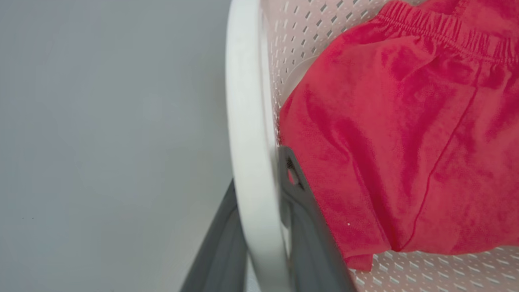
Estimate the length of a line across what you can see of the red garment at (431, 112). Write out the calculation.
Physical span ≈ 18.3 cm
Edges: (415, 5), (454, 255)
Span in pixels = sqrt((454 - 415)^2 + (255 - 5)^2) = 253 px
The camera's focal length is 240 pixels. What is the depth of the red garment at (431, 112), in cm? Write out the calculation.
Depth = focal length * physical span / span in pixels = 240 * 18.3 / 253 = 17.4 cm
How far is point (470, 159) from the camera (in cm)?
17.0
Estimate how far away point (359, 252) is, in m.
0.180
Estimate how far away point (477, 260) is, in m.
0.183
